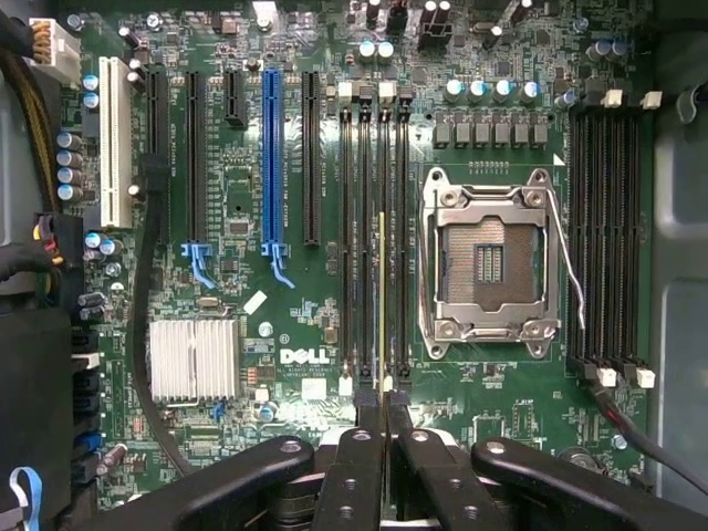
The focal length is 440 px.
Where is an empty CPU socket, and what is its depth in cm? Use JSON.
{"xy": [487, 260], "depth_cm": 23.4}
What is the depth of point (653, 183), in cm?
23.8
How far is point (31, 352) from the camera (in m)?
0.19
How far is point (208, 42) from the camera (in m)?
0.23
